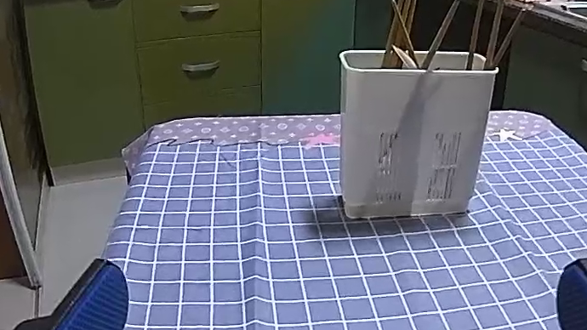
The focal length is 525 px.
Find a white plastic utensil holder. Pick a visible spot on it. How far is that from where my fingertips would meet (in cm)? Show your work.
Where the fingertips would meet: pixel (340, 257), depth ≈ 13.1 cm
White plastic utensil holder: pixel (416, 132), depth ≈ 48.7 cm
Ahead = object depth - fingertip depth = 48.7 - 13.1 = 35.6 cm
Right of the fingertips ≈ 7.1 cm
Down from the fingertips ≈ -2.4 cm
Distance = sqrt(ahead^2 + right^2 + down^2) = sqrt(35.6^2 + 7.1^2 + (-2.4)^2) = 36.4 cm
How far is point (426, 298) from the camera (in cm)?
41.6
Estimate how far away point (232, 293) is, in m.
0.412
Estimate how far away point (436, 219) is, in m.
0.527
